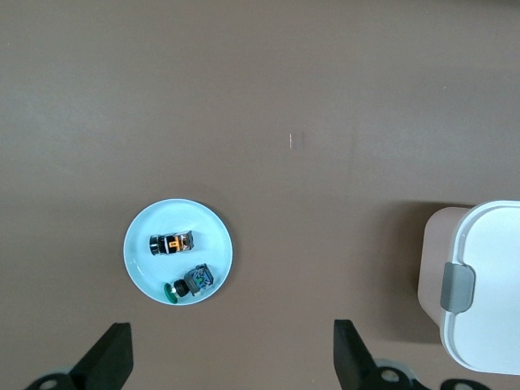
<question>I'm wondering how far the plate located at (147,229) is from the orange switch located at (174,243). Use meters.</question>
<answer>Roughly 0.066 m.</answer>
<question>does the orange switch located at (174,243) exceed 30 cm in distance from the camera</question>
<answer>yes</answer>
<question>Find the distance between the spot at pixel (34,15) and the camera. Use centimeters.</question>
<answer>56.6 cm, roughly.</answer>
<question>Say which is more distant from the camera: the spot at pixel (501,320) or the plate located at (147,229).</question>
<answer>The plate located at (147,229) is more distant.</answer>
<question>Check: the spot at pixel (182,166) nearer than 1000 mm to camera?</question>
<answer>yes</answer>
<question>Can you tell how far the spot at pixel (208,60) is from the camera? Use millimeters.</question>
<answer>576 mm, roughly.</answer>
